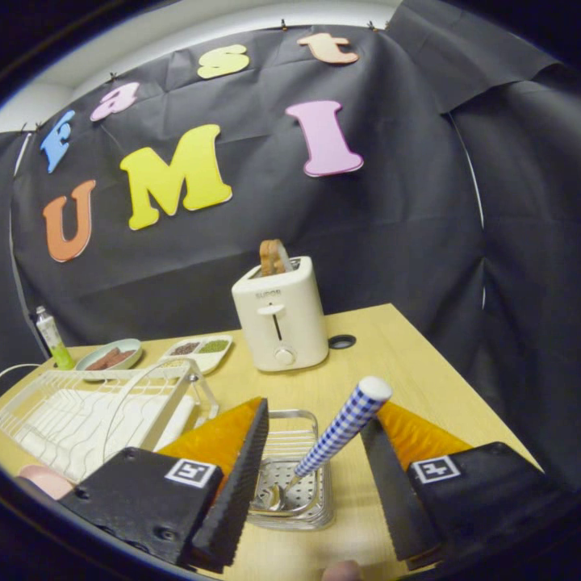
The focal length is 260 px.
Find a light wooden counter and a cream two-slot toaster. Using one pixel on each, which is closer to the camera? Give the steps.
Light wooden counter: pixel (411, 379), depth ≈ 30.9 cm
Cream two-slot toaster: pixel (281, 319), depth ≈ 35.9 cm
Depths: 30.9 < 35.9
Closer to the camera: light wooden counter
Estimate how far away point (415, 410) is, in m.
0.252
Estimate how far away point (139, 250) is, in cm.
63.8
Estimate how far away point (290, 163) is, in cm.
61.3
